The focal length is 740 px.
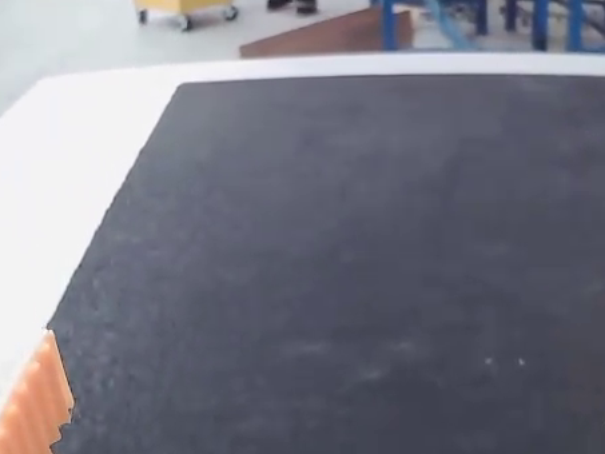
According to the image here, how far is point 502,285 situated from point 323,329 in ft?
0.427

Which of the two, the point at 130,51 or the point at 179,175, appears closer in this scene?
the point at 179,175

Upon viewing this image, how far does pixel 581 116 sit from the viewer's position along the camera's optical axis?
0.780 m

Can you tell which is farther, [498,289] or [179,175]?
[179,175]

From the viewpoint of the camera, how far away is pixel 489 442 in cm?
36.0

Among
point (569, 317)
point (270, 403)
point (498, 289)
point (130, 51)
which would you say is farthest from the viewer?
point (130, 51)

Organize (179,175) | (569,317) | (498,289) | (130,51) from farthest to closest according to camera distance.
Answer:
(130,51) → (179,175) → (498,289) → (569,317)

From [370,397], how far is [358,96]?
0.530 meters

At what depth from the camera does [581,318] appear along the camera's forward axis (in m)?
0.448

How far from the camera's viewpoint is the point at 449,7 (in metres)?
4.408

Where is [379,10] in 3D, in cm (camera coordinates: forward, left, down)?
(324.9, -34.6, -99.6)

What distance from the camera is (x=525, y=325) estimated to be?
1.472ft

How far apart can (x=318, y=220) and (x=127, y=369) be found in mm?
219

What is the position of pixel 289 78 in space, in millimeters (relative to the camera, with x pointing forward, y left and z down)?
(954, 19, -195)

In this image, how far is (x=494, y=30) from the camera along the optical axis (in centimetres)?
412.6

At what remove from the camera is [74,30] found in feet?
16.988

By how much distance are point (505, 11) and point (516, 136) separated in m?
3.976

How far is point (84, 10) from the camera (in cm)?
591.9

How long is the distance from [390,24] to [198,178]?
2427 mm

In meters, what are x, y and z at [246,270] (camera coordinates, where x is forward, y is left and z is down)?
(0.529, 0.040, 0.031)

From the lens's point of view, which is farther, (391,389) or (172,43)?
(172,43)

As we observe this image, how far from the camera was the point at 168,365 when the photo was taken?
1.428 feet

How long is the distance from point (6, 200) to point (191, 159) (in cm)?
20.3
